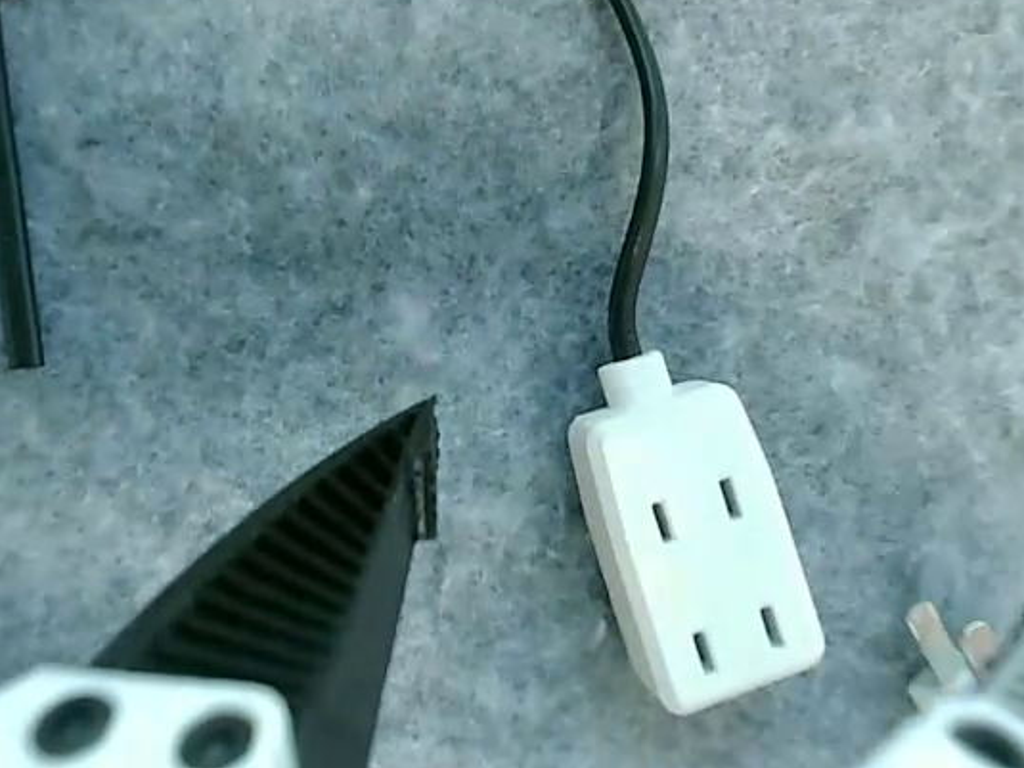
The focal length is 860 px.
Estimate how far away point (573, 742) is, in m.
0.203
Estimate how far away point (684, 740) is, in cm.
20.7
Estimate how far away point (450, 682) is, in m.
0.202
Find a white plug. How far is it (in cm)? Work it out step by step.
Location: (686, 516)
Edges: (635, 358), (741, 694)
Size in pixels = √((741 − 635)² + (694 − 358)²) = 352 px
Actual size ≈ 7.4 cm
Distance from the camera = focal length × actual size ÷ size in pixels = 860 × 7.4 ÷ 352 = 18.1 cm
